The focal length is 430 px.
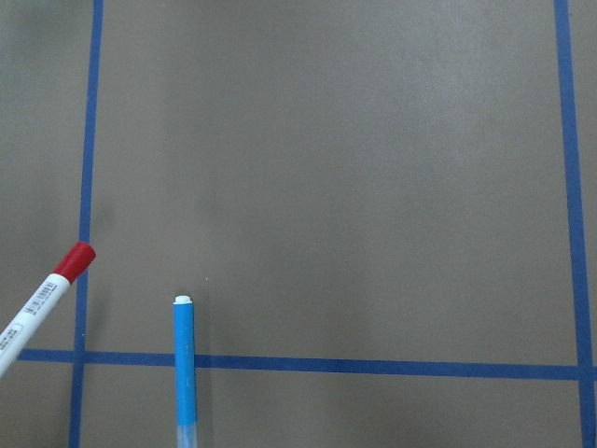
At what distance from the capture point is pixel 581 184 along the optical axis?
0.318 meters

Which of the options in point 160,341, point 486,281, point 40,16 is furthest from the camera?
point 40,16

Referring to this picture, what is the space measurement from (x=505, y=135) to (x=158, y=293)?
11.99 inches

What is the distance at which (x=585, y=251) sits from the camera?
1.024 feet

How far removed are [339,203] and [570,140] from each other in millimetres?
180

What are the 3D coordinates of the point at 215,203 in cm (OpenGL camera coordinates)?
(-7.0, 1.6, -36.1)

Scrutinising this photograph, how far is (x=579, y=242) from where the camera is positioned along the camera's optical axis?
313 millimetres

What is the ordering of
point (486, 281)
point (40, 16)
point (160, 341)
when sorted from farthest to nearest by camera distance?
point (40, 16)
point (160, 341)
point (486, 281)

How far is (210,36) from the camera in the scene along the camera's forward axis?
381 mm

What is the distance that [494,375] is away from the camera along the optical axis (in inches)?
12.25

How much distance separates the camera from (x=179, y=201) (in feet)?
1.202

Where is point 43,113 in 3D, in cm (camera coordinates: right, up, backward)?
(-23.7, 10.1, -39.9)

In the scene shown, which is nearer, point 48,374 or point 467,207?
point 467,207

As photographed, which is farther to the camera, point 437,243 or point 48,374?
point 48,374

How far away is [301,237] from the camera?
1.135 ft

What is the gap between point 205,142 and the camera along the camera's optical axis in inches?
14.55

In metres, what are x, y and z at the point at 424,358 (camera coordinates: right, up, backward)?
(0.094, -0.101, -0.320)

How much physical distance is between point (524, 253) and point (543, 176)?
0.196 feet

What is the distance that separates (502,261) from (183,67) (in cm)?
31.0

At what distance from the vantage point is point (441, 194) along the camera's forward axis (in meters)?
0.333

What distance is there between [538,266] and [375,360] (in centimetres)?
13.9

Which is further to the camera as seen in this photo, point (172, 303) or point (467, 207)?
point (172, 303)

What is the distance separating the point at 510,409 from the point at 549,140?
200mm
